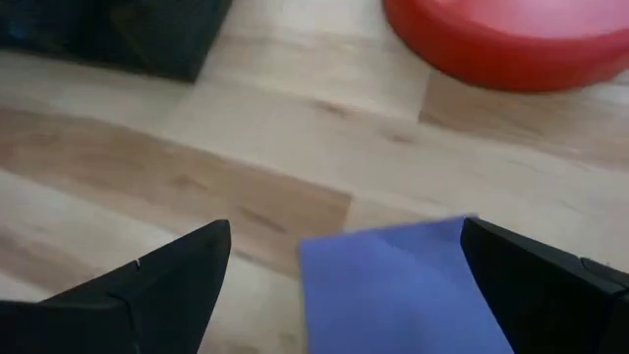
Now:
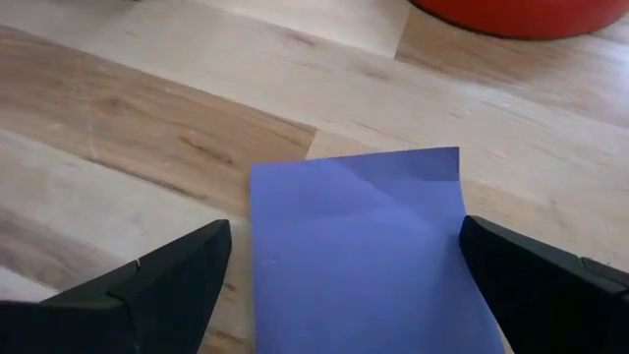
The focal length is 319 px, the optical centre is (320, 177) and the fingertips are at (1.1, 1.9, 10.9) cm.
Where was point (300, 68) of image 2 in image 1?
[335, 138]
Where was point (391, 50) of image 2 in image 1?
[414, 114]
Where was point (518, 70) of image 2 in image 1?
[534, 124]
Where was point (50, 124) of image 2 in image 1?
[135, 201]
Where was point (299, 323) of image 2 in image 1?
out of view
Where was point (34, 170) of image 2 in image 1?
[127, 240]
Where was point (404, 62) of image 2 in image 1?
[427, 125]
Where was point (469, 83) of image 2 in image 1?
[489, 141]
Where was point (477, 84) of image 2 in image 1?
[496, 141]
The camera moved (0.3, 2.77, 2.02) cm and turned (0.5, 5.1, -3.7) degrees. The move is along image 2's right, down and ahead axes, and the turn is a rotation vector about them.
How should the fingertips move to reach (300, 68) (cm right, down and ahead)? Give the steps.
Match in image 1: (335, 138)
Lens distortion: small
With the camera's turn undone = (335, 138) rotated by (-0.5, -5.1, 3.7) degrees = (309, 141)
Disparity in y = 141 - 68 = 73 px
Pixels from centre = 141 - 177 = -36 px
Depth = (focal length × move down - pixels from centre × move ahead) / disparity = (319 × 2.77 - (-36) × 2.02) / 73 = (883.63 - (-72.72)) / 73 = 956.35 / 73 = 13.1 cm
Right of the camera = (x - centre x) × depth / focal length = (300 - 320) × 13.1 / 319 = -0.8 cm
Down from the camera = (y - centre y) × depth / focal length = (68 - 177) × 13.1 / 319 = -4.5 cm
Offset = (right, down, depth) - fingertips = (-0.8, -4.5, 13.1) - (1.1, 1.9, 10.9) = (-1.9, -6.4, 2.2) cm
Between the fingers? no
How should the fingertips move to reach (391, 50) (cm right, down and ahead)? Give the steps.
Match in image 1: (414, 114)
Lens distortion: small
With the camera's turn undone = (414, 114) rotated by (-0.5, -5.1, 3.7) degrees = (387, 123)
Disparity in y = 123 - 50 = 73 px
Pixels from centre = 123 - 177 = -54 px
Depth = (focal length × move down - pixels from centre × move ahead) / disparity = (319 × 2.77 - (-54) × 2.02) / 73 = (883.63 - (-109.08)) / 73 = 992.71 / 73 = 13.6 cm
Right of the camera = (x - centre x) × depth / focal length = (391 - 320) × 13.6 / 319 = 3.0 cm
Down from the camera = (y - centre y) × depth / focal length = (50 - 177) × 13.6 / 319 = -5.4 cm
Offset = (right, down, depth) - fingertips = (3.0, -5.4, 13.6) - (1.1, 1.9, 10.9) = (1.9, -7.3, 2.7) cm
Between the fingers? no
